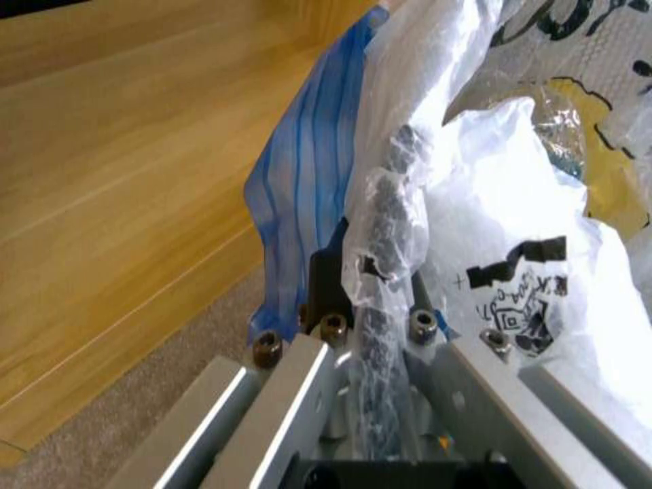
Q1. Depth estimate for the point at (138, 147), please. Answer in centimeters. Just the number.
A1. 41.2

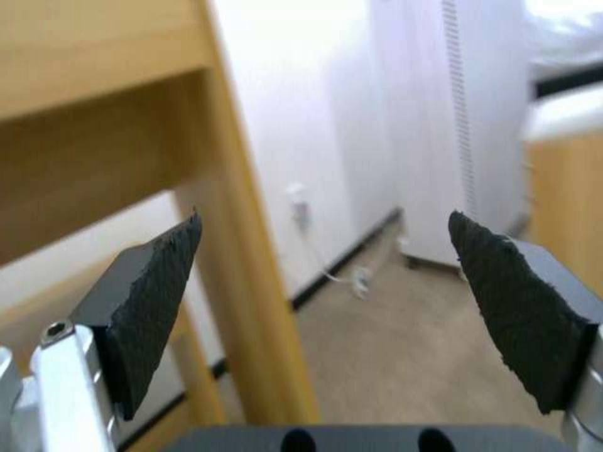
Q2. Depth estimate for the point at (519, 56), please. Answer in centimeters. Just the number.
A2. 97.8

